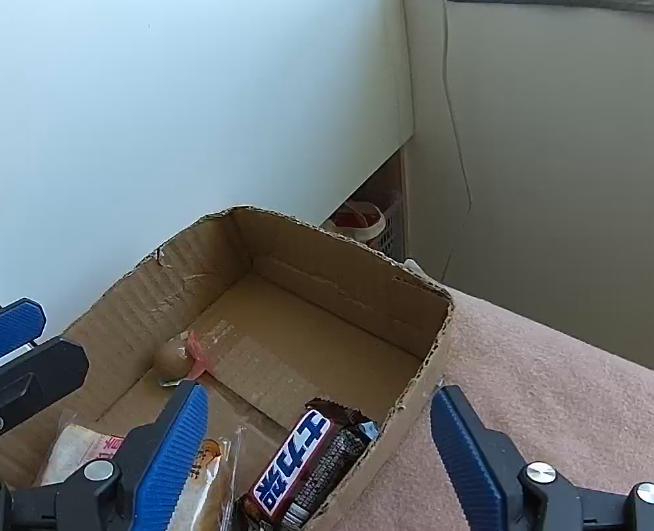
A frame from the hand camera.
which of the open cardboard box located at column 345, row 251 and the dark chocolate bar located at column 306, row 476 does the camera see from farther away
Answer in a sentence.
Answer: The open cardboard box sits farther back.
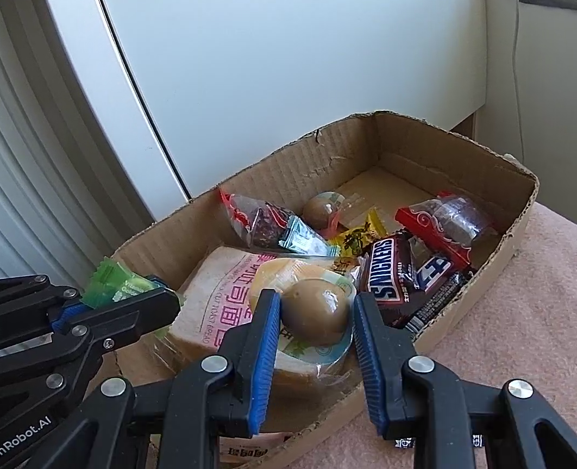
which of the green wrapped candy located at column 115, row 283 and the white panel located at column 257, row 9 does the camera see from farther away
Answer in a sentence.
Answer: The white panel sits farther back.
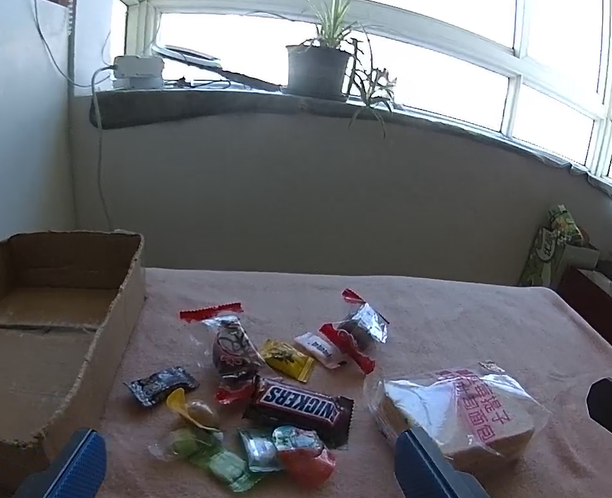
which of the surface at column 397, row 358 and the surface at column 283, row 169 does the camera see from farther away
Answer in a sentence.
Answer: The surface at column 283, row 169 sits farther back.
